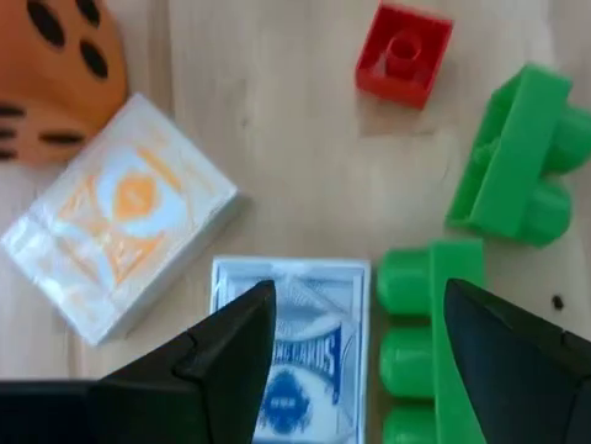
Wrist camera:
Question: Of the gripper's left or right sides in the wrist camera view, which one lacks the die at pixel x=30, y=69?
Answer: right

Question: Suppose a caption reads 'the white-blue card pack at pixel x=312, y=413 appears on the right side of the die at pixel x=30, y=69'. Is the caption in error?
Answer: no

